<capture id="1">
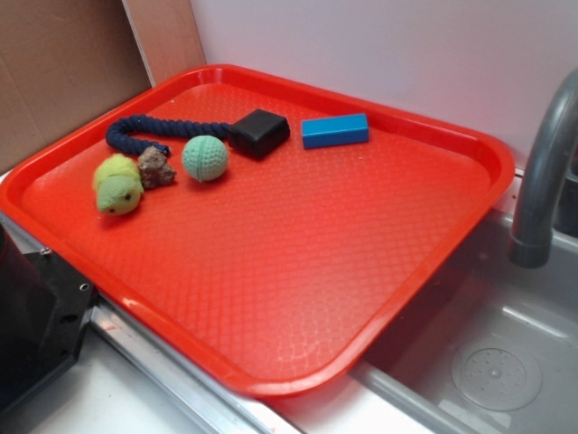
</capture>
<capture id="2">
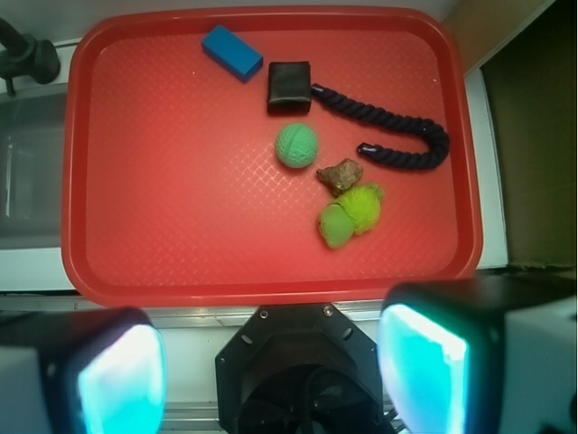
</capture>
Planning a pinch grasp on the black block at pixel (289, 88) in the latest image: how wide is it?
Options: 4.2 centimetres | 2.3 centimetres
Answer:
4.2 centimetres
